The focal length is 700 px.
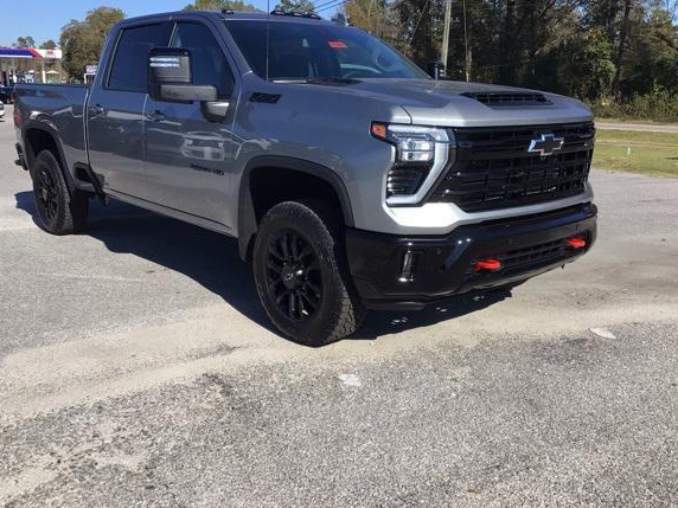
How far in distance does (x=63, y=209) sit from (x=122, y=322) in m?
2.75

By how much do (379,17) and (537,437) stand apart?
179 feet

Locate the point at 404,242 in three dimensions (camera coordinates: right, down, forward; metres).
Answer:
(0.34, -0.06, 3.63)

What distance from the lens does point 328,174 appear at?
3.86 metres

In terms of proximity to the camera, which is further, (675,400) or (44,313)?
(44,313)

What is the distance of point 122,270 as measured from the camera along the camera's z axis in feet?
19.9

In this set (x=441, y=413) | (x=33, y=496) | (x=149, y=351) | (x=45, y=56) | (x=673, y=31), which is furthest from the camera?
(x=45, y=56)

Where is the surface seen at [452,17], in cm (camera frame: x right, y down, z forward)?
(758, -1588, 4700)

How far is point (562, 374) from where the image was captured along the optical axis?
3.98 metres

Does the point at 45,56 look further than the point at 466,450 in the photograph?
Yes

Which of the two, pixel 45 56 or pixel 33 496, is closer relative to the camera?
pixel 33 496

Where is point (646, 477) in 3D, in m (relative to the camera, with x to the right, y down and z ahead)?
(1.30, 0.95, 2.96)

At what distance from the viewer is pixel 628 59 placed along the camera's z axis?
4135 cm

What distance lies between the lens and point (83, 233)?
746 centimetres

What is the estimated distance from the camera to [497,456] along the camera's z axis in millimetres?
3118

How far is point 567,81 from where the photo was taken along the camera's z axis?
42.3 meters

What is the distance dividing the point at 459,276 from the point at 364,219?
59 centimetres

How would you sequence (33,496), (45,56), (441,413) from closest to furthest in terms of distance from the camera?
(33,496) → (441,413) → (45,56)

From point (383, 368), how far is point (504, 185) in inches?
49.2

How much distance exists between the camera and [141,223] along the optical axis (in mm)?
8145

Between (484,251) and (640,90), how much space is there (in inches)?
1608

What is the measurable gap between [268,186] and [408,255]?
1310mm

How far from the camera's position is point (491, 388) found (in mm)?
3786
